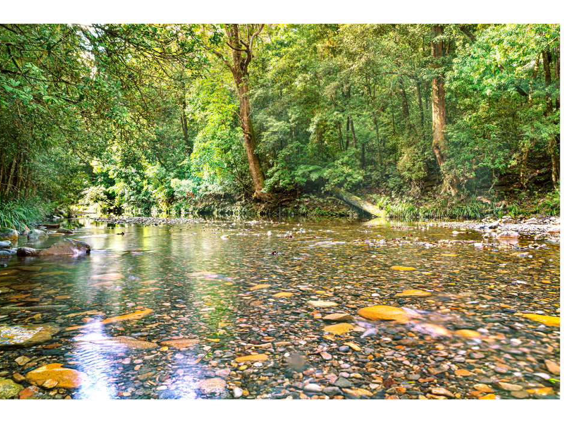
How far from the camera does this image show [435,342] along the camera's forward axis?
1.86m

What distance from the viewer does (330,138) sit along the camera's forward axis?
52.1 ft

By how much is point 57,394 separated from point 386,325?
1721 millimetres

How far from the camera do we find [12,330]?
2100 millimetres

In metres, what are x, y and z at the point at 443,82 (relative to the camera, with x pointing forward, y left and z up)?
(12.62, -5.86, 4.69)

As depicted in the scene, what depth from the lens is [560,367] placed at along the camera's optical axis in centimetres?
163

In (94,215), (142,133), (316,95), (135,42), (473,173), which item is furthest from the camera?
(94,215)

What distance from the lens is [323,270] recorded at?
3.89 metres

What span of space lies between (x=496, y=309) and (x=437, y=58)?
1211 centimetres

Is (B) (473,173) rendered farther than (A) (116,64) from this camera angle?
Yes

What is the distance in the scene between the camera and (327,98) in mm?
14656

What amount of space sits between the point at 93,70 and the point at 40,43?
3.49ft

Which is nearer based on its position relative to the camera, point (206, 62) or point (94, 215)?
point (206, 62)

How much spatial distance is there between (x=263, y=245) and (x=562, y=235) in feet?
13.8

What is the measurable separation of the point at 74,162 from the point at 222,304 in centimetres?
1165

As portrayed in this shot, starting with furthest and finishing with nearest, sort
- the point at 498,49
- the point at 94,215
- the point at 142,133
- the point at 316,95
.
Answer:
1. the point at 94,215
2. the point at 316,95
3. the point at 498,49
4. the point at 142,133

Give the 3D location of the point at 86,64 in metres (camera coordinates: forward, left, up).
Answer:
(4.49, 2.55, 1.93)

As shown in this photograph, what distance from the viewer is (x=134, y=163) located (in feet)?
20.6

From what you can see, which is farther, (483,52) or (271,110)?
(271,110)

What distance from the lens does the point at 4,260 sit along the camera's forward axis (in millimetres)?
4710

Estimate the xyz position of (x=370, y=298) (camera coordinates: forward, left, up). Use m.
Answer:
(2.72, -0.70, -0.68)

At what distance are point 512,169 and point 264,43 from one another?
36.2 feet

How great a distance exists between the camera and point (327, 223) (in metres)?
11.4
